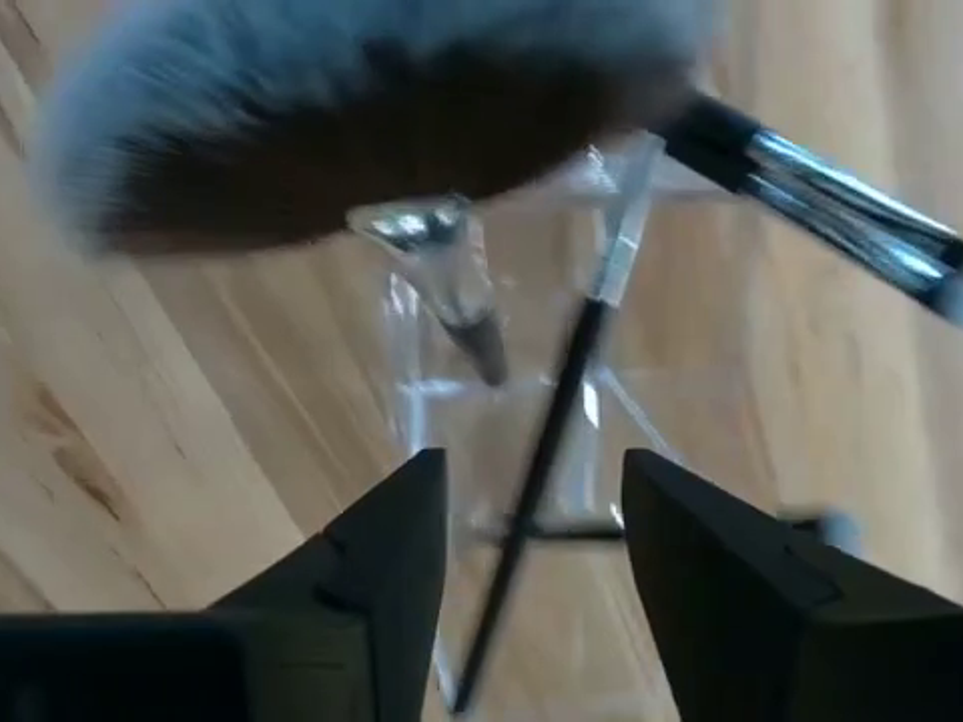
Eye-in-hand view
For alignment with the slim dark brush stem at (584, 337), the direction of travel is right.
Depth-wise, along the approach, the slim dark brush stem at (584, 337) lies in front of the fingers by 10.5 cm.
